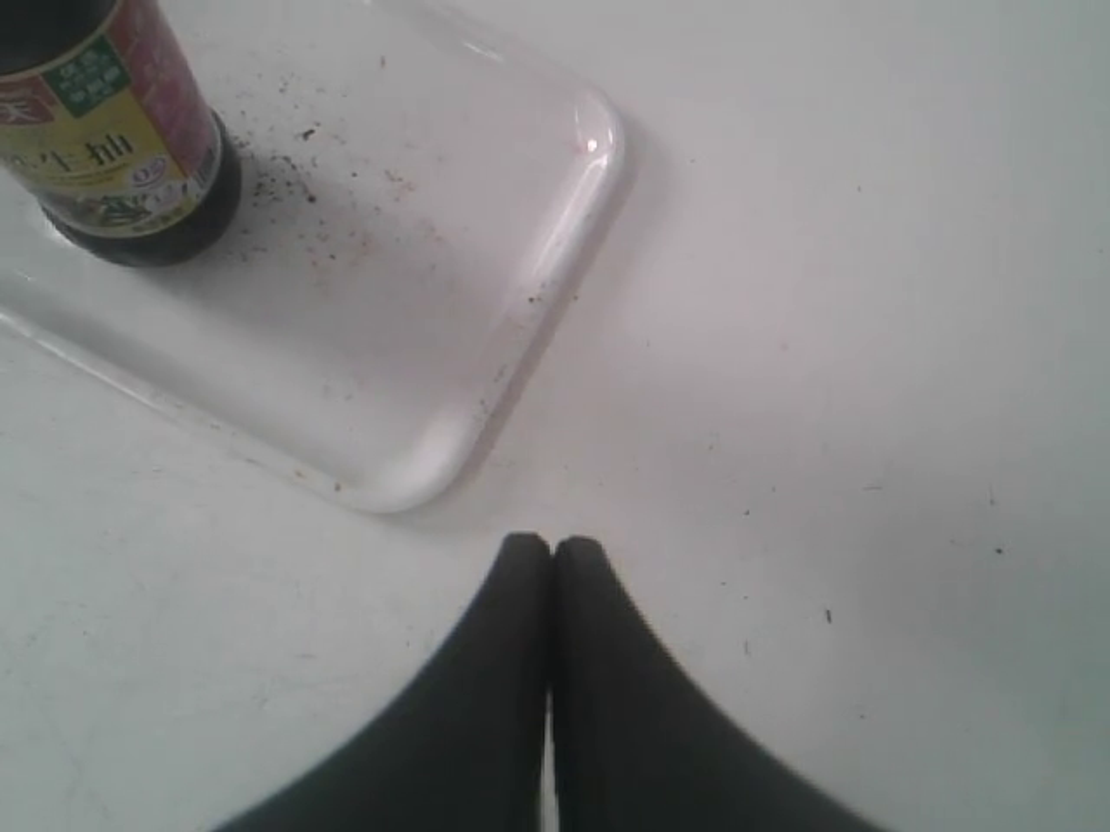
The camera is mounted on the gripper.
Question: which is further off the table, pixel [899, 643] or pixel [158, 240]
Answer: It's pixel [158, 240].

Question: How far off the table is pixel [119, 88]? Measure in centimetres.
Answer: It's 11.3 cm up.

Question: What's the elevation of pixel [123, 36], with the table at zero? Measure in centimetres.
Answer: It's 12.5 cm up.

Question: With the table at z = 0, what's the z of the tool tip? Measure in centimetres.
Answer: The drop is 19.8 cm.

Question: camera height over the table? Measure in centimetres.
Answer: The camera is at 32.1 cm.

